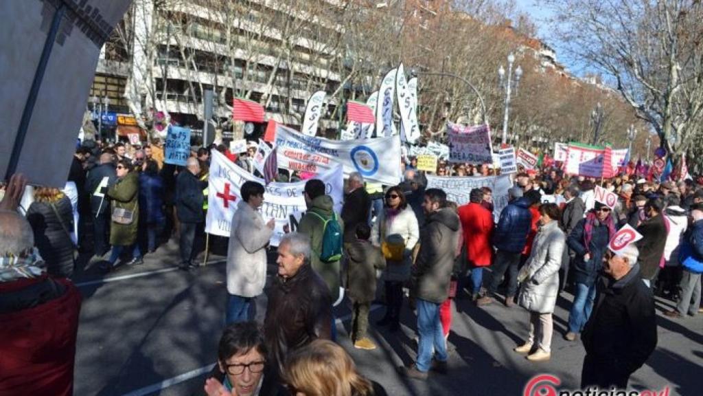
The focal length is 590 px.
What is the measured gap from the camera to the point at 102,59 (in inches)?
1197

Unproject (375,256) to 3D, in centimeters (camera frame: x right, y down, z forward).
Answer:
(25, 61, 616)

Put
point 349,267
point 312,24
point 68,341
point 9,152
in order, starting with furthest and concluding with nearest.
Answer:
point 312,24 → point 349,267 → point 68,341 → point 9,152

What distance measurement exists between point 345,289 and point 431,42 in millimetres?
28305

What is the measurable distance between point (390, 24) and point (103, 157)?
21202 millimetres

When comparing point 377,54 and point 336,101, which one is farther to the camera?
point 336,101

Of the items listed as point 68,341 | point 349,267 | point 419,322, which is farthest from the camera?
point 349,267

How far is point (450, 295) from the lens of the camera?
5785 mm

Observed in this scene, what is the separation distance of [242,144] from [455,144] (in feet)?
16.7

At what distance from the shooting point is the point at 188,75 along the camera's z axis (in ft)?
87.4

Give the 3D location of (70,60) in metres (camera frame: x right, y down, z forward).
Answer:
(-1.17, -0.57, 2.46)

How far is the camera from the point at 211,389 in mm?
2367

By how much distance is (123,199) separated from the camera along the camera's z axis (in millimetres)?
8352

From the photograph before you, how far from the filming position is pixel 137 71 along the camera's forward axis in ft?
97.8

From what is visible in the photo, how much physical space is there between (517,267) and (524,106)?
1689 inches

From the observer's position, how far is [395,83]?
13.7 m

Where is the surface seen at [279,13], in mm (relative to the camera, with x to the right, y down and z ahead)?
(-3079, -7910, 25297)

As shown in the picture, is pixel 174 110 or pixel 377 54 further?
pixel 174 110

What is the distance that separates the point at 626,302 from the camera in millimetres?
3822

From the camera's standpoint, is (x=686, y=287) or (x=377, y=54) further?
(x=377, y=54)

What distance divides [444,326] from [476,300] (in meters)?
2.37

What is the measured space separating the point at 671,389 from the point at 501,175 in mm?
6111

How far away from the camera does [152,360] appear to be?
527 centimetres
